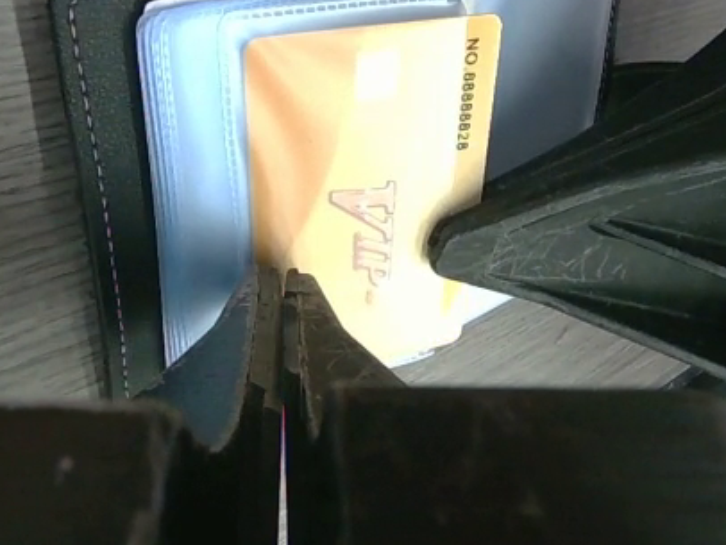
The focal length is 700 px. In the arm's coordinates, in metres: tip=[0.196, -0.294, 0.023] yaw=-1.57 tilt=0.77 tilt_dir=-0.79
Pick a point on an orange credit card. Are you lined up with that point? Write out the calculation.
Orange credit card: pixel (371, 168)
Spot straight below the gripper: (251, 265)
Offset right in the picture ≈ 0.021 m
Offset up in the picture ≈ 0.023 m
Picture right, in the arm's axes = (cos(yaw), sin(yaw)) = (cos(-1.57), sin(-1.57)) = (0.001, -1.000)
Picture up, in the arm's axes = (-sin(yaw), cos(yaw)) = (1.000, 0.001)
Move = offset right · picture right + offset up · picture up = 0.021 · (0.001, -1.000) + 0.023 · (1.000, 0.001) = (0.023, -0.021) m
New position = tip + move = (0.196, -0.294) + (0.023, -0.021) = (0.219, -0.315) m
Length of the move = √(0.023² + (-0.021)²) = 0.031 m
Lined up (within 0.02 m)? 0.031 ≥ 0.02, so no
